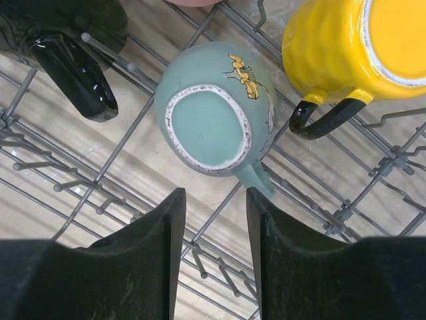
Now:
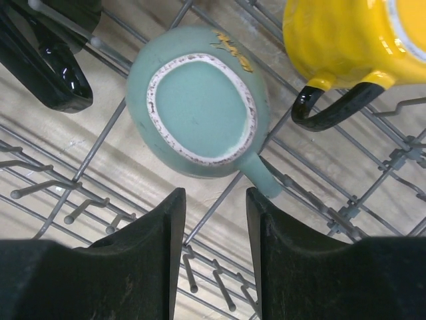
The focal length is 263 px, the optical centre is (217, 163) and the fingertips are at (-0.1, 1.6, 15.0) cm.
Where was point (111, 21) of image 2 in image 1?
[133, 43]
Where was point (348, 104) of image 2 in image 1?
[337, 116]
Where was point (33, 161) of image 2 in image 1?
[61, 164]
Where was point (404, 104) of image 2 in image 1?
[387, 117]
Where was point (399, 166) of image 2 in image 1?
[387, 172]
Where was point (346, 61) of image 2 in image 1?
[334, 80]
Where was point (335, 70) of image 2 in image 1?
[326, 87]
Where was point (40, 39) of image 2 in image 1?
[78, 60]
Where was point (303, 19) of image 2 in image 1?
[298, 44]
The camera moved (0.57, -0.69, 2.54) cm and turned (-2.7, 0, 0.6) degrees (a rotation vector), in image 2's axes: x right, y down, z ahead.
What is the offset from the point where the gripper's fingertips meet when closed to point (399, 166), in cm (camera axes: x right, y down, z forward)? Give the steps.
Same point in image 1: (387, 172)
Lens distortion: small
Corrected for the turn = (387, 172) rotated by (2.7, 0, -0.6) degrees = (387, 158)
Shift in x = 387 - 399 = -12 px
Pixels from centre = 387 - 217 = 170 px
Depth = (focal length · move right - pixels from centre · move ahead) / shift = (263 · 0.57 - 170 · 2.54) / (-12) = (149.91 - 431.8) / (-12) = -281.89 / (-12) = 23.5 cm
Right of the camera ≈ 16.5 cm
Down from the camera ≈ 0.3 cm
From the fingertips = (right, down, depth) - fingertips = (16.5, 0.3, 23.5) - (-0.1, 1.6, 15.0) = (16.6, -1.3, 8.5) cm
Would the fingertips close on that exact spot? no
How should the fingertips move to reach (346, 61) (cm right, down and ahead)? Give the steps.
Same point in image 1: (334, 80)
Lens distortion: small
Corrected for the turn = (334, 80) rotated by (2.7, 0, -0.6) degrees = (335, 65)
Shift in x = 335 - 346 = -11 px
Pixels from centre = 335 - 217 = 118 px
Depth = (focal length · move right - pixels from centre · move ahead) / shift = (263 · 0.57 - 118 · 2.54) / (-11) = (149.91 - 299.72) / (-11) = -149.81 / (-11) = 13.6 cm
Right of the camera ≈ 6.8 cm
Down from the camera ≈ -5.4 cm
From the fingertips = (right, down, depth) - fingertips = (6.8, -5.4, 13.6) - (-0.1, 1.6, 15.0) = (6.9, -7.0, -1.4) cm
Would the fingertips close on that exact spot? no
